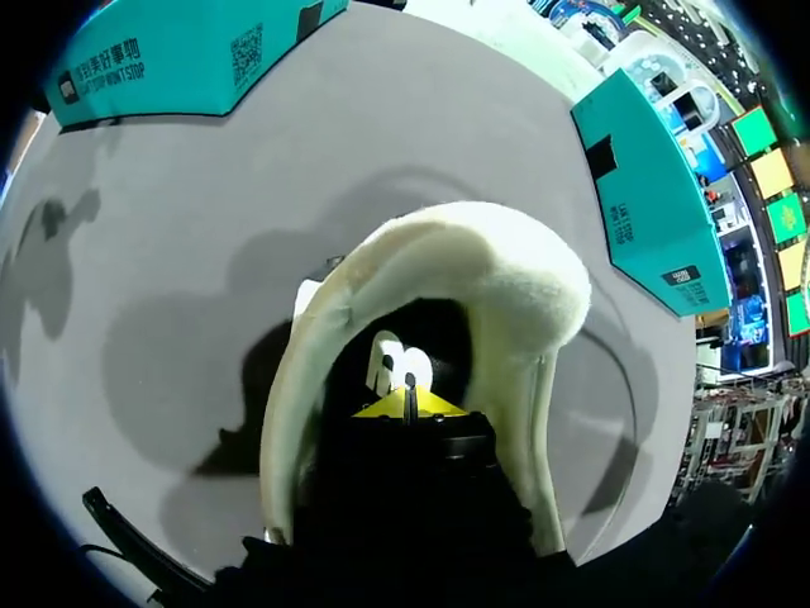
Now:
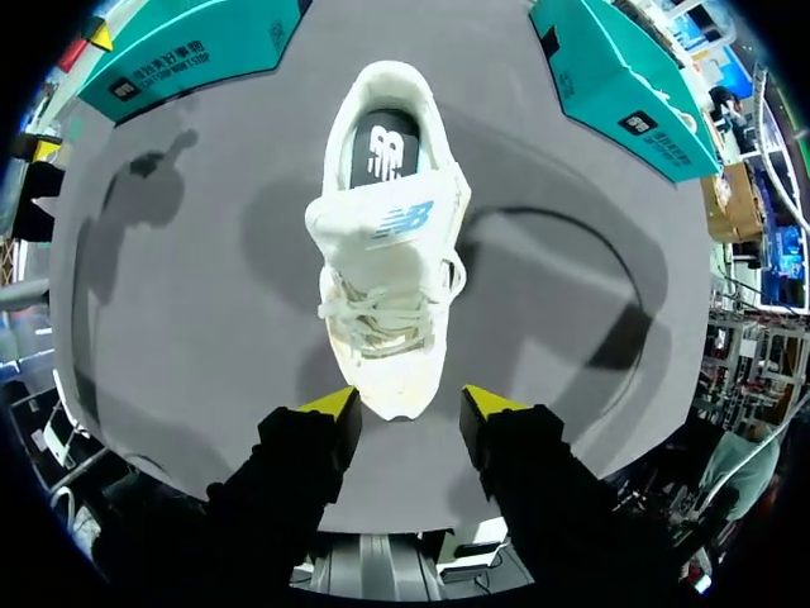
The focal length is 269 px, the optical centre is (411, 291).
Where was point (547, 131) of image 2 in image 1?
[595, 292]
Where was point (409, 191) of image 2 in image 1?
moved
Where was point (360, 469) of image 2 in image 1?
out of view
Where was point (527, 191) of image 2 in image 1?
[566, 394]
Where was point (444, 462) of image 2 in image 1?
out of view
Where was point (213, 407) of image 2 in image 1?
out of view
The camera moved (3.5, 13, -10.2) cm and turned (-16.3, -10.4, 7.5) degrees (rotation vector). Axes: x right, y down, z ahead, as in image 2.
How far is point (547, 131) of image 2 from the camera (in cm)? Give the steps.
In image 1: (595, 292)
Lens distortion: too large to triangulate
Estimated depth ≈ 27.7 cm
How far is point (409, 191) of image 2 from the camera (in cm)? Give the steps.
In image 1: it moved, so can't triangulate
Estimated depth ≈ 10.9 cm
